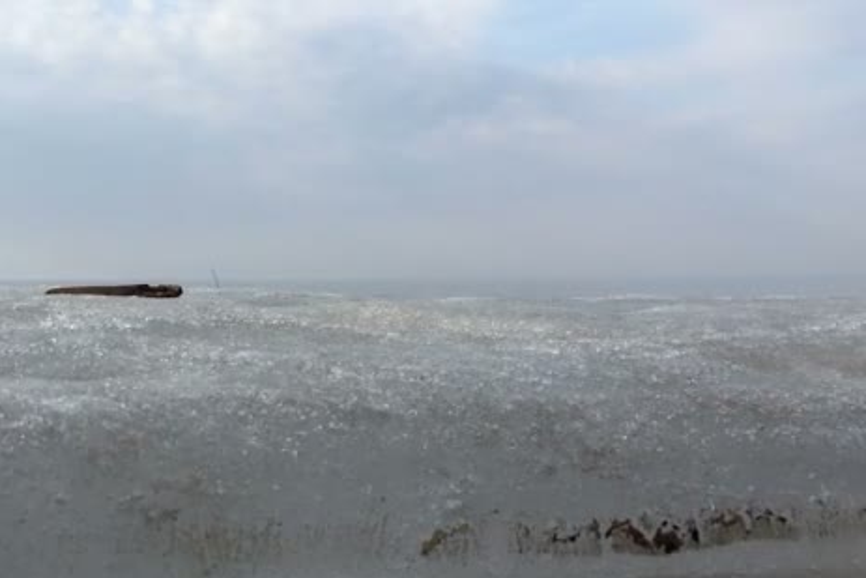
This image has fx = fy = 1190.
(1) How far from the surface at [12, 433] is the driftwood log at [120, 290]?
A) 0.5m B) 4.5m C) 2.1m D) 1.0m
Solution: C
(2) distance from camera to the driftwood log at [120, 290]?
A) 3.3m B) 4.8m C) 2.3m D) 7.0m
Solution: B
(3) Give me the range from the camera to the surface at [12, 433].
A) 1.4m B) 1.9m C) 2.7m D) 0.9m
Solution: C
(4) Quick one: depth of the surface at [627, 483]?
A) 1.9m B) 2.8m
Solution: B
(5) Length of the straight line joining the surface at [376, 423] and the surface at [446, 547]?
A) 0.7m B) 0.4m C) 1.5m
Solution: B
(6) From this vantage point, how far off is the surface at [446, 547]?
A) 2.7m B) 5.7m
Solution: A
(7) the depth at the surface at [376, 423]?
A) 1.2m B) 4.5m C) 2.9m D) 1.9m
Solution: C
